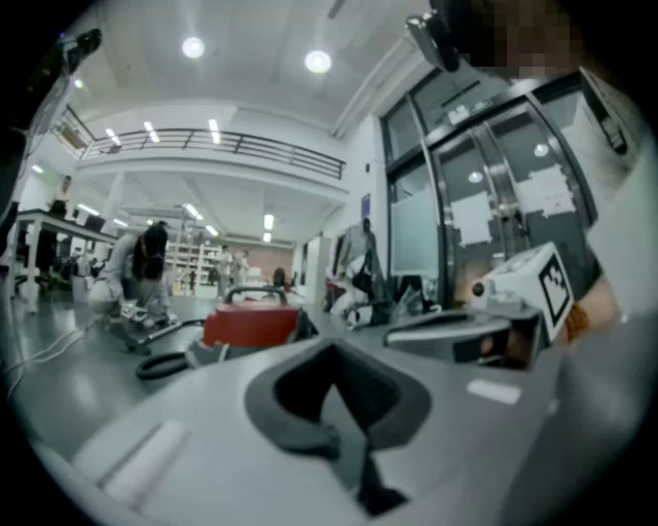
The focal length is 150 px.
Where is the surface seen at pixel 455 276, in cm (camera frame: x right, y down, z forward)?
(138.6, 14.9, 143.1)

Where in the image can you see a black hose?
(166, 365)

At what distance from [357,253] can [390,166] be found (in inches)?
66.11

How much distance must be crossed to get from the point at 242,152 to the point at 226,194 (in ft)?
3.654

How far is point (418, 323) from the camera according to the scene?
140 millimetres

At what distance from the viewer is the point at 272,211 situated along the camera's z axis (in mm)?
4111

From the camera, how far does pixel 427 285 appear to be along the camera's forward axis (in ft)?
6.104

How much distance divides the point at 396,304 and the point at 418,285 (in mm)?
428

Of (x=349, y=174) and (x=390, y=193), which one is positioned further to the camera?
(x=349, y=174)

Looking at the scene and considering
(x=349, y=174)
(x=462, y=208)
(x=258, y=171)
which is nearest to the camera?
(x=462, y=208)

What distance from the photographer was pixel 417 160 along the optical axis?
1.930 meters

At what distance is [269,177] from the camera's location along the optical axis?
107.95 inches

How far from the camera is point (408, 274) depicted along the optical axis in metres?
2.061

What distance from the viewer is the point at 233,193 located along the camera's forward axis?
123.66 inches

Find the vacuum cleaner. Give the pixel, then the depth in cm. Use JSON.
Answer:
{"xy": [253, 323], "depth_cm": 24.8}

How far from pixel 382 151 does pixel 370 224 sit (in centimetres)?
172.0

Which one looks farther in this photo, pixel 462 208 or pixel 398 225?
pixel 398 225

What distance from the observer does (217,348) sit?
8.87 inches

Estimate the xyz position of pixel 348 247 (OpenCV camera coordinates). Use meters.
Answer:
(0.268, -0.249, 2.325)
